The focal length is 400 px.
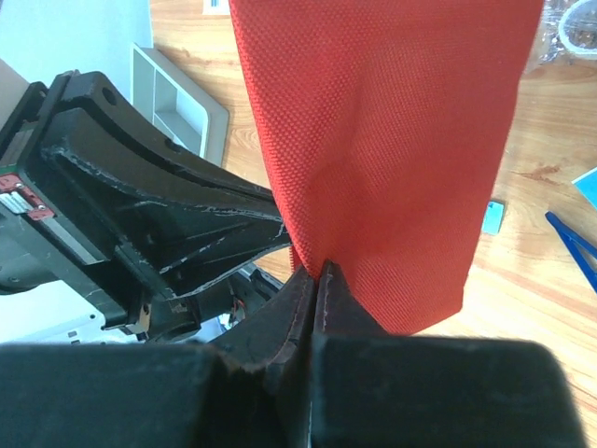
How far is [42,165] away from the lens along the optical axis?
5.45 inches

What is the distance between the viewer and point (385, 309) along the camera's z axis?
0.177 meters

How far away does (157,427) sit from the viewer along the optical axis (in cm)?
3.2

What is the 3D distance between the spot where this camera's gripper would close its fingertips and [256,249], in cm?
6.8

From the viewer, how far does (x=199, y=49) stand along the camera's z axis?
0.531 metres

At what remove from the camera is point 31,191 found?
135 millimetres

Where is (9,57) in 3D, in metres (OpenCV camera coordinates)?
(-0.406, -0.235, 0.594)

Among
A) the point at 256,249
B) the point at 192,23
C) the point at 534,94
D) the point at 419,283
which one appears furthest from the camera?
the point at 192,23

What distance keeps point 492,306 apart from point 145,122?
10.27 inches

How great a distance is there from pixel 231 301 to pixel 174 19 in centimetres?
40.1

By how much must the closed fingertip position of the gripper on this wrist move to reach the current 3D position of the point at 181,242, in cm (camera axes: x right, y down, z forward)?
(-6.1, -0.9, 4.6)

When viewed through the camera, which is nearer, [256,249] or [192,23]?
[256,249]

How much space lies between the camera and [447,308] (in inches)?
8.28

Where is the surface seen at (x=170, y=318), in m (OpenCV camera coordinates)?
(-0.157, 0.117, 0.509)

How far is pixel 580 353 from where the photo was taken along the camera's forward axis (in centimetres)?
24.7

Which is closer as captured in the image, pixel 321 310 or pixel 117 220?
pixel 321 310

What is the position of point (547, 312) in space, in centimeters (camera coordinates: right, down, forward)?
(16.9, 6.0, 25.8)

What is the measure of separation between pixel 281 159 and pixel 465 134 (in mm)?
96

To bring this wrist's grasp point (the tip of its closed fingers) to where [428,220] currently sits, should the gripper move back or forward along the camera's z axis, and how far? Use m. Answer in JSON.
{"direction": "forward", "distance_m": 0.024}

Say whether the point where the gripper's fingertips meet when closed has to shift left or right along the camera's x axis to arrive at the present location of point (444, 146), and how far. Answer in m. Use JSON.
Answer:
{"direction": "right", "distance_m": 0.054}

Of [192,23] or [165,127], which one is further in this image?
[165,127]

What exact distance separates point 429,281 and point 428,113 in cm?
8.4

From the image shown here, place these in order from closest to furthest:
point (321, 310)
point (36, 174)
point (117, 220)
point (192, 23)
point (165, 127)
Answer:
point (321, 310) → point (36, 174) → point (117, 220) → point (192, 23) → point (165, 127)

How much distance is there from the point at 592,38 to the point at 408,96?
0.138m

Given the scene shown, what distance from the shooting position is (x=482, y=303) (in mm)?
295

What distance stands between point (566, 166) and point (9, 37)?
70.3cm

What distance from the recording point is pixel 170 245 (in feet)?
0.637
